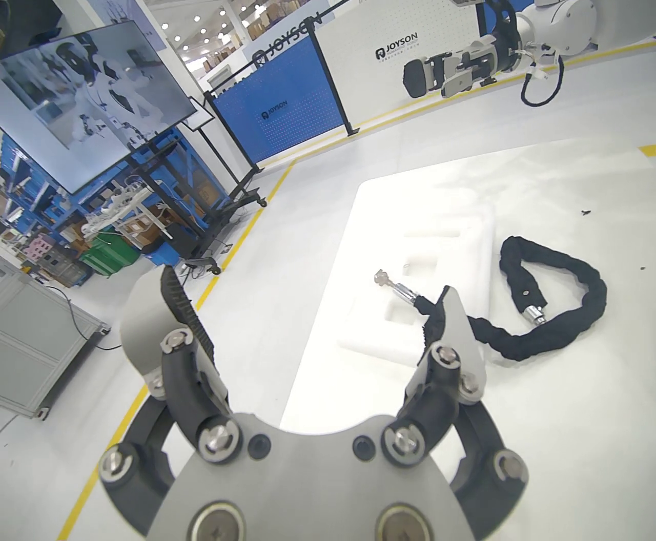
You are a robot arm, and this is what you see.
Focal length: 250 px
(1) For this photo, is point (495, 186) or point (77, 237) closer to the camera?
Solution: I'd say point (495, 186).
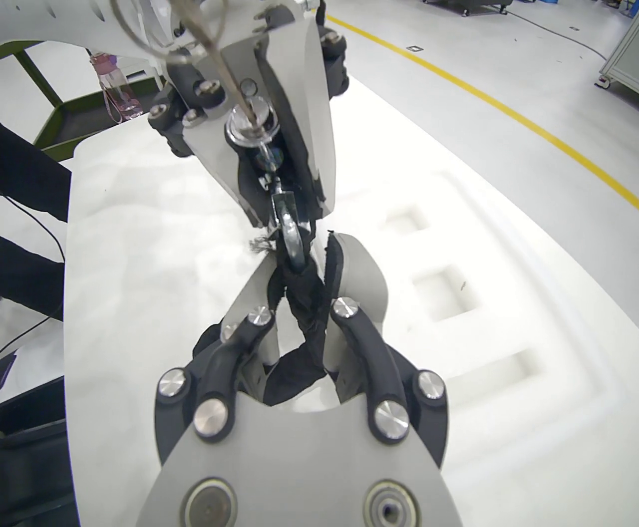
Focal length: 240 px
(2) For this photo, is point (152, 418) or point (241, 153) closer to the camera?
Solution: I'd say point (241, 153).
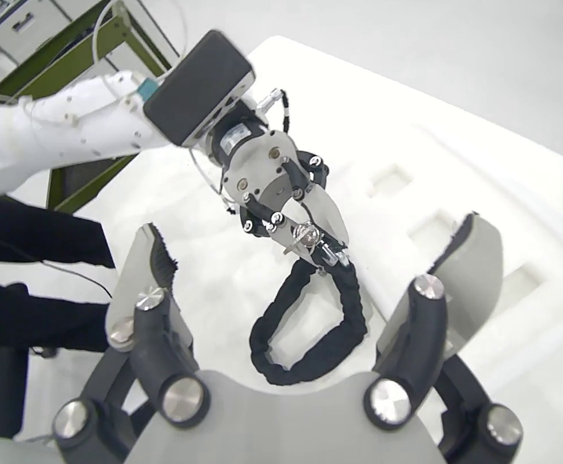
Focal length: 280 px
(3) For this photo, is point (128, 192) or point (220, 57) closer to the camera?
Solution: I'd say point (220, 57).
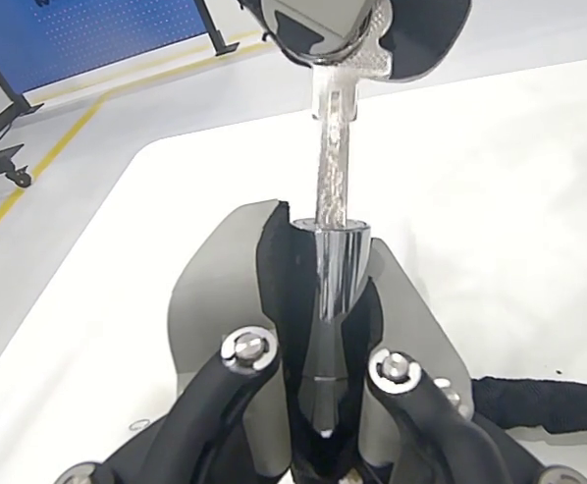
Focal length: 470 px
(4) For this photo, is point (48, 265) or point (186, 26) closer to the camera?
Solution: I'd say point (48, 265).
